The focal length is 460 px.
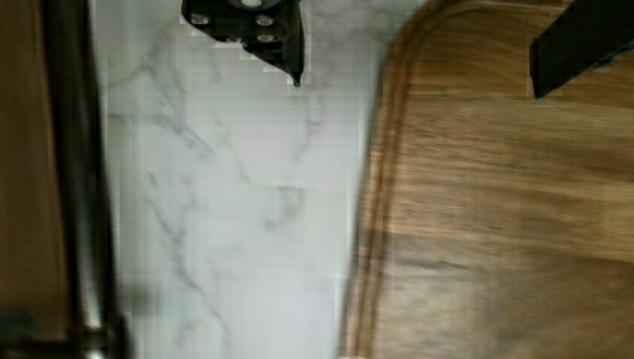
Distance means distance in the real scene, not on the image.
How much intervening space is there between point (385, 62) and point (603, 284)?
0.18 m

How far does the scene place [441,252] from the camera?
26.3 cm

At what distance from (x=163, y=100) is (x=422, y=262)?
7.21 inches

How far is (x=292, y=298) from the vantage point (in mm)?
278

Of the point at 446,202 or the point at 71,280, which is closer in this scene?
the point at 71,280

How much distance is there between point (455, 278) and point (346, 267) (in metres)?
0.06

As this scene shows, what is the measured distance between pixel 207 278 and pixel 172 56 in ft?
0.45

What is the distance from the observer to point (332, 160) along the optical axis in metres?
0.28

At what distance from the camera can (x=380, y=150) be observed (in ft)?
0.87

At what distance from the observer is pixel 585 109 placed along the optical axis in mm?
265

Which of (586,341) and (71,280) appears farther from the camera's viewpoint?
(586,341)

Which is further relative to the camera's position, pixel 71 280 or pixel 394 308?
pixel 394 308

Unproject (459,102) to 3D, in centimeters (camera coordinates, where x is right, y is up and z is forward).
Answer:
(7.8, 4.2, 26.7)

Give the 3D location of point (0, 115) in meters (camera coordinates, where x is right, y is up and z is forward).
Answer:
(-0.167, 0.031, 0.238)

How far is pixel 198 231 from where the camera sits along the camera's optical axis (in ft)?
0.92

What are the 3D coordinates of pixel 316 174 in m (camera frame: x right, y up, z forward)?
(-0.005, 0.001, 0.280)

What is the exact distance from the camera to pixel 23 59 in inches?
9.92

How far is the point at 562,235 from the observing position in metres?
0.26

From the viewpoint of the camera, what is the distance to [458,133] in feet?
0.87

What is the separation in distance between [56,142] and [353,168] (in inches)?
6.13

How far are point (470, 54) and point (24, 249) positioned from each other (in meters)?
0.26
